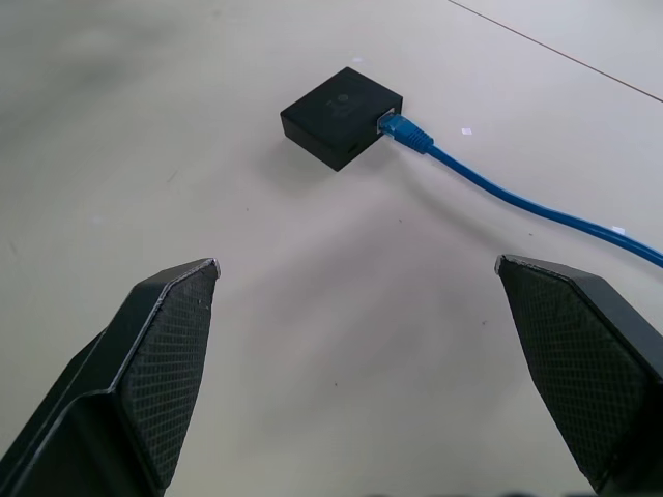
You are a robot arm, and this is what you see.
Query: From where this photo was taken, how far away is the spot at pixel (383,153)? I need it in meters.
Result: It's 0.214 meters away.
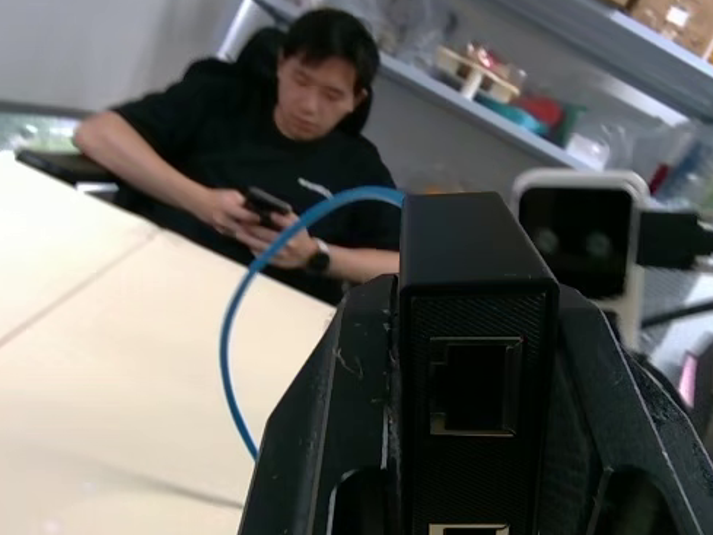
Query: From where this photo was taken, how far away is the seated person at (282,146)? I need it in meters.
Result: It's 1.147 meters away.
